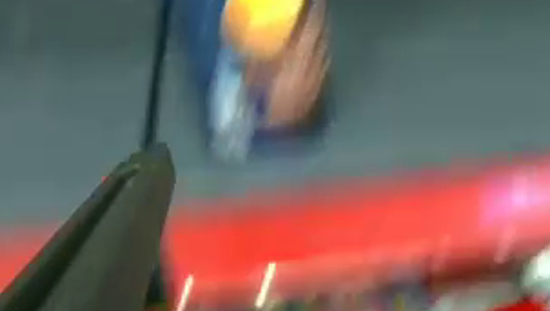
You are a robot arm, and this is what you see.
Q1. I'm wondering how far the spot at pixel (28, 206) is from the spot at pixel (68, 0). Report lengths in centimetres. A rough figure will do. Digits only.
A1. 20

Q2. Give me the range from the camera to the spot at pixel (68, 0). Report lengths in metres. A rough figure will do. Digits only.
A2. 0.43

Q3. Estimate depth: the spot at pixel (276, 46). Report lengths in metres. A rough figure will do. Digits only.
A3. 0.24

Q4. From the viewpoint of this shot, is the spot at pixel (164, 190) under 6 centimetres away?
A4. No

